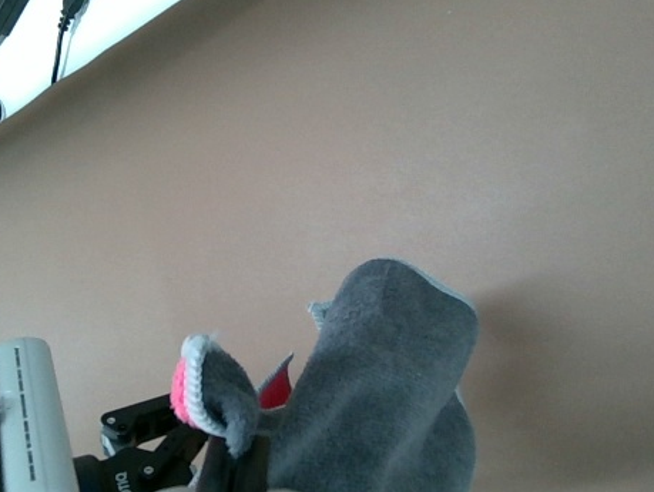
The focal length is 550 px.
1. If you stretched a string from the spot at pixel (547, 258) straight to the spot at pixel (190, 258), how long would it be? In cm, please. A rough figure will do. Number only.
36
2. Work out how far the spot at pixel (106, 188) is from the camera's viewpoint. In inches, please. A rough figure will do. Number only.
26
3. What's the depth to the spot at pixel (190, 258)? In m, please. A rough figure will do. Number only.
0.61
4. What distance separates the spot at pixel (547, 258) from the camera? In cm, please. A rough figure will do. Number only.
47
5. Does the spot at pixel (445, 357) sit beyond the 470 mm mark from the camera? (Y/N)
N
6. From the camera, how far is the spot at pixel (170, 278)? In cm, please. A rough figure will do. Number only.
62
